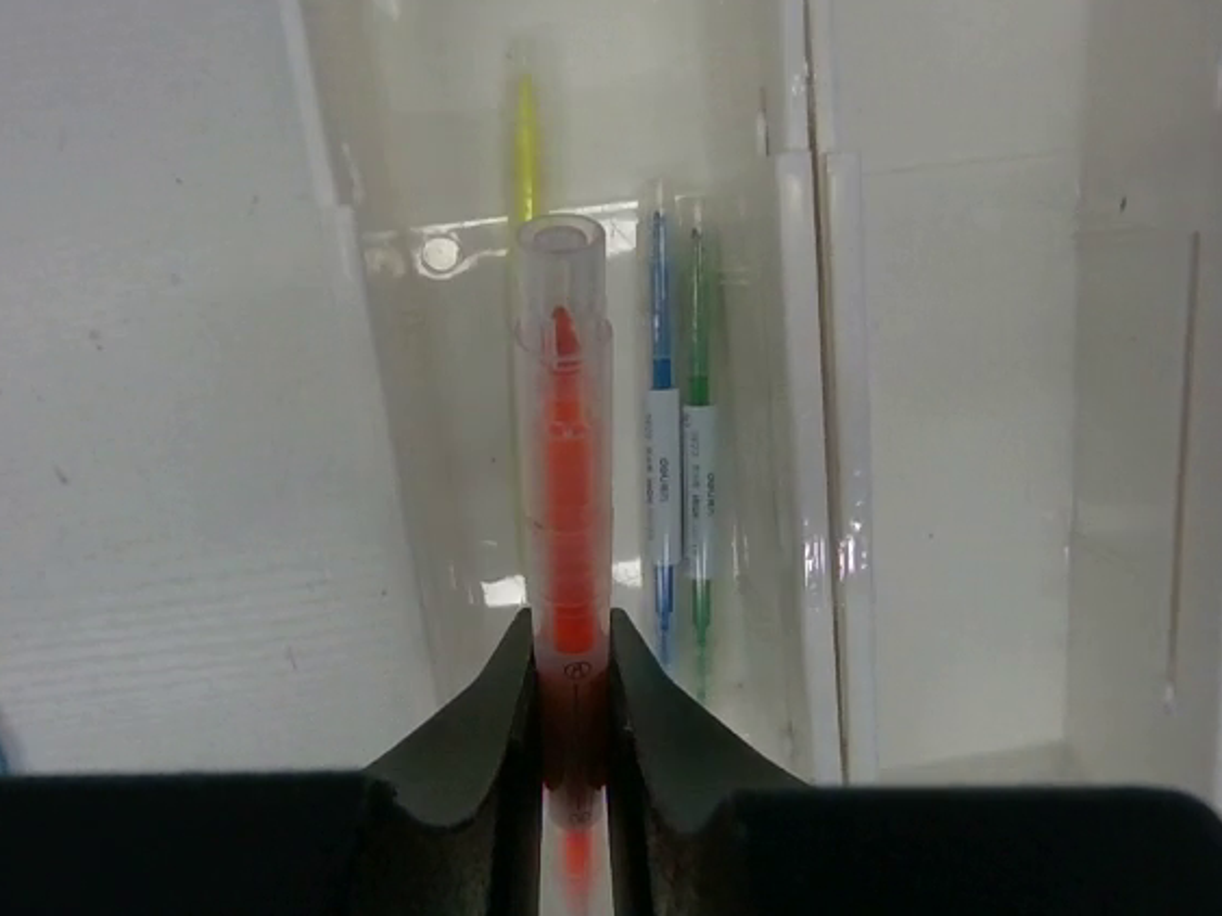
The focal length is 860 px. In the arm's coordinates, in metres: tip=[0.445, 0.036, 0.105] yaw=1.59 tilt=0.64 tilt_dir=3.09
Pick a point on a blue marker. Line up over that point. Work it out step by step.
Blue marker: pixel (660, 409)
Going straight down, the gripper lands at: (575, 606)
Gap right in the image ≈ 0.026 m
Gap up in the image ≈ 0.023 m
Image right, in the arm's axes = (cos(yaw), sin(yaw)) = (cos(1.59), sin(1.59)) = (-0.019, 1.000)
Image up, in the arm's axes = (-sin(yaw), cos(yaw)) = (-1.000, -0.019)
Move = gap right × image right + gap up × image up = 0.026 × (-0.019, 1.000) + 0.023 × (-1.000, -0.019) = (-0.023, 0.026) m
New position = tip + move = (0.445, 0.036) + (-0.023, 0.026) = (0.422, 0.062) m
Distance to move = √((-0.023)² + 0.026²) = 0.035 m
Lined up to begin with (within 0.02 m)? 0.035 ≥ 0.02, so no
